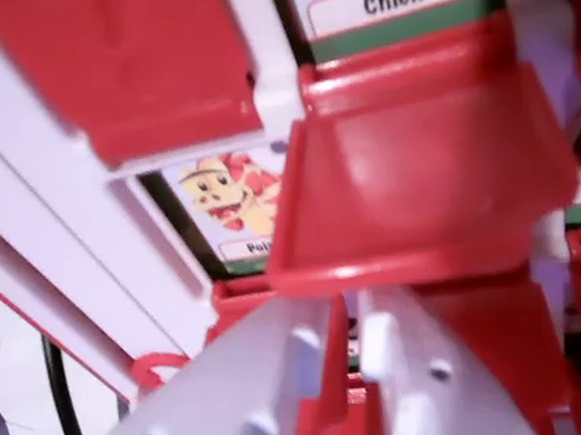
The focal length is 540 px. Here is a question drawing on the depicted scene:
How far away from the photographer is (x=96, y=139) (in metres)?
0.076

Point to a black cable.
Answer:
(58, 401)

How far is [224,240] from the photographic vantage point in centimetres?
10.1

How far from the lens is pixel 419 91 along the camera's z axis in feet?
0.210

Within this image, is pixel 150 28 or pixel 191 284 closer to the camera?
pixel 150 28

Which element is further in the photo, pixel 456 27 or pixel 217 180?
pixel 217 180

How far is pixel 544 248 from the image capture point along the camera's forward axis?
8.3 centimetres

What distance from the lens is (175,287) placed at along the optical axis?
0.098 metres

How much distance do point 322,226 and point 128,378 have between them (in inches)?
3.76

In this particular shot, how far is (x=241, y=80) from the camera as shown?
0.068m

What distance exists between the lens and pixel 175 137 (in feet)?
0.242

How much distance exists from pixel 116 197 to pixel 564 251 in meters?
0.070

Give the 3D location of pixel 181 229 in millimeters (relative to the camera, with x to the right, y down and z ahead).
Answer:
(-20, 2, 100)

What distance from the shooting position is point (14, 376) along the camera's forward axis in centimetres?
17.9

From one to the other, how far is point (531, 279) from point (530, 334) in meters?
0.011

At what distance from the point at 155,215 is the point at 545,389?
0.064m

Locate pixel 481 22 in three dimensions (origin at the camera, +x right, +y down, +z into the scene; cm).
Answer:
(2.2, -2.3, 6.4)

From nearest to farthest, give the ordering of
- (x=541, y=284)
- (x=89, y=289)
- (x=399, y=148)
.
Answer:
(x=399, y=148) → (x=541, y=284) → (x=89, y=289)

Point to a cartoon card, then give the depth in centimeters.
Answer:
(225, 198), 9.3 centimeters
